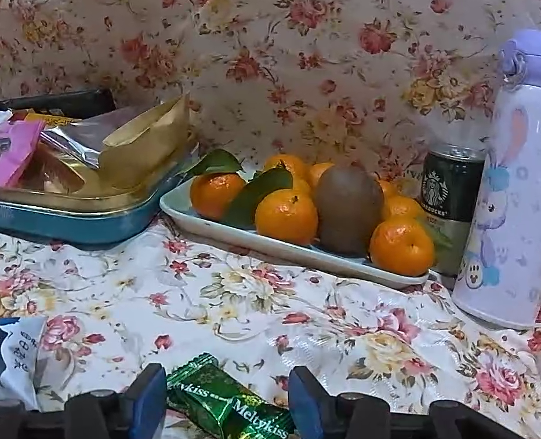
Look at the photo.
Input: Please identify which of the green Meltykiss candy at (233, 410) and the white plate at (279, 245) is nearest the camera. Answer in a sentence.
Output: Between the white plate at (279, 245) and the green Meltykiss candy at (233, 410), the nearer to the camera turns out to be the green Meltykiss candy.
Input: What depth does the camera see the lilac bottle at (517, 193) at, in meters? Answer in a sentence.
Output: In this image, the depth of the lilac bottle at (517, 193) is roughly 0.238 m.
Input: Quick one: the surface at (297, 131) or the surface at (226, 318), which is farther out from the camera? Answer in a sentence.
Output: Of the surface at (226, 318) and the surface at (297, 131), the one with the larger depth is the surface at (297, 131).
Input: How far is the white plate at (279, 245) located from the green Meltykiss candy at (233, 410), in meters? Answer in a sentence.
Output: The segment joining the white plate at (279, 245) and the green Meltykiss candy at (233, 410) has a length of 0.135 m.
